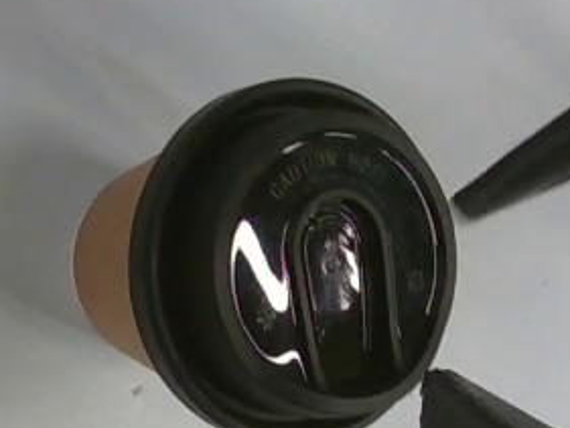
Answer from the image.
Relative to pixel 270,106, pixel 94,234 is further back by 2 inches.
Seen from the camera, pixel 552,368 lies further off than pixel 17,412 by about 6 inches.
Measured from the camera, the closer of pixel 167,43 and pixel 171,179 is pixel 171,179.
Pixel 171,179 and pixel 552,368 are 11 inches apart.
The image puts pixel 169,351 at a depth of 7 inches.
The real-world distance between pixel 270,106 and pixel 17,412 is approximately 5 inches.
